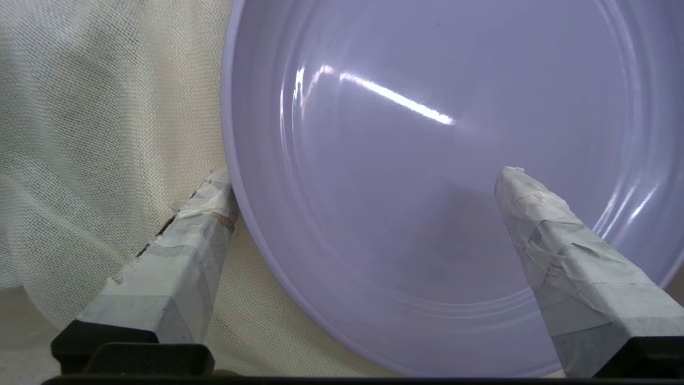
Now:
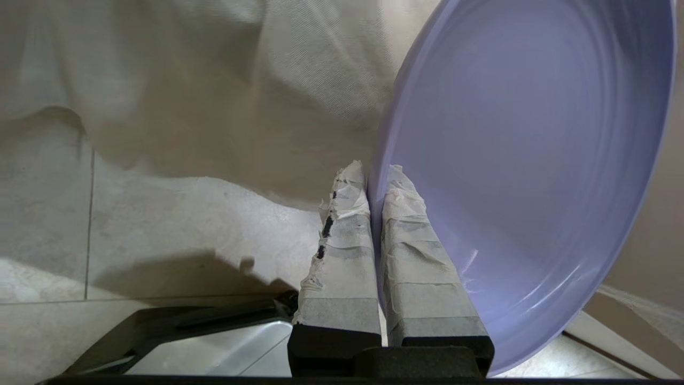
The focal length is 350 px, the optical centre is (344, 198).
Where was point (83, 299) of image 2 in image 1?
out of view
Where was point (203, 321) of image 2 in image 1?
out of view
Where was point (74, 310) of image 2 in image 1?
out of view
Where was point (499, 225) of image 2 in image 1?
out of view
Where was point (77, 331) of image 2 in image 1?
out of view
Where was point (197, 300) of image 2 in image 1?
out of view
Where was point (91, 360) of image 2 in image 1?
out of view
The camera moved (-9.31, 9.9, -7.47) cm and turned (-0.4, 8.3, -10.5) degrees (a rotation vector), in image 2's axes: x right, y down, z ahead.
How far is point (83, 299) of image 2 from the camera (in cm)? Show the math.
In image 1: out of view, so can't triangulate
Depth by eye ≈ 56.2 cm
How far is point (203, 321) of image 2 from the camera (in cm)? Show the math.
In image 1: out of view, so can't triangulate
Depth by eye ≈ 43.5 cm
